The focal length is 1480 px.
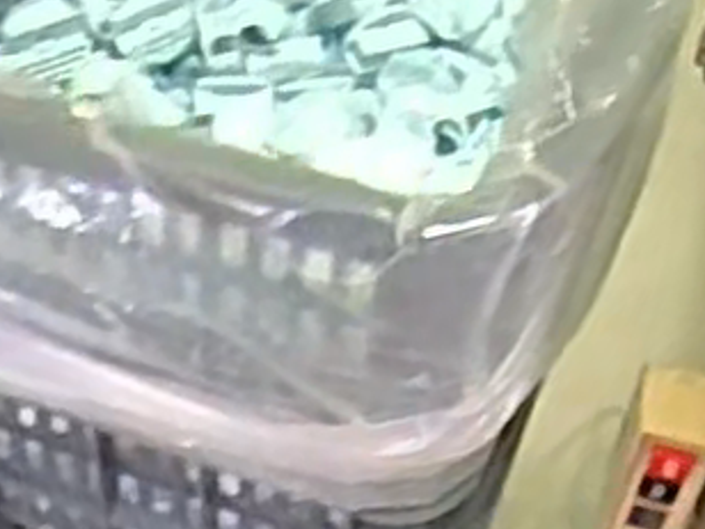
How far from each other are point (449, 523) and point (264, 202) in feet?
0.86

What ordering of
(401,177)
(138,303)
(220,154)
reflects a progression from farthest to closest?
(401,177) > (138,303) > (220,154)

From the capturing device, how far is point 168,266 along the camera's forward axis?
0.64 m

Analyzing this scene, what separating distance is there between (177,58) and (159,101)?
0.211ft

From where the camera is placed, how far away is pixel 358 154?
30.73 inches

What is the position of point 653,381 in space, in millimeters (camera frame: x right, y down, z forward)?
(156, 61, 784)

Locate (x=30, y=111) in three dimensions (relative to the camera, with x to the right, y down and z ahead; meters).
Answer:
(-0.131, -0.062, 0.597)

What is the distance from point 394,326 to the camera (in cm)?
61.1

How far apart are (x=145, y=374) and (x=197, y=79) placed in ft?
0.80

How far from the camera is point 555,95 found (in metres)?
0.62

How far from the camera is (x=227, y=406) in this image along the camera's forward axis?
0.69 meters

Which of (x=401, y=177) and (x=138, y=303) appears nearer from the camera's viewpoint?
(x=138, y=303)

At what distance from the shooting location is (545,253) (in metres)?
0.63

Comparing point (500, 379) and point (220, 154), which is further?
point (500, 379)

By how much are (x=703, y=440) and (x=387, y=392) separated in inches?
8.20

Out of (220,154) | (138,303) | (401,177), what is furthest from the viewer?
(401,177)

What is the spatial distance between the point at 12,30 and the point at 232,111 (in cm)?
13.6

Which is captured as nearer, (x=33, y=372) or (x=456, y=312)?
(x=456, y=312)

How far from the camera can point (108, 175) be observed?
583mm

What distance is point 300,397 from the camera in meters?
0.67

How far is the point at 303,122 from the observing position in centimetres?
81.9

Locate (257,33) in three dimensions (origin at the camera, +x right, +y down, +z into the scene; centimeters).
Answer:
(-5.7, -13.9, 88.9)

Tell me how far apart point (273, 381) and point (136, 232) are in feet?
0.31
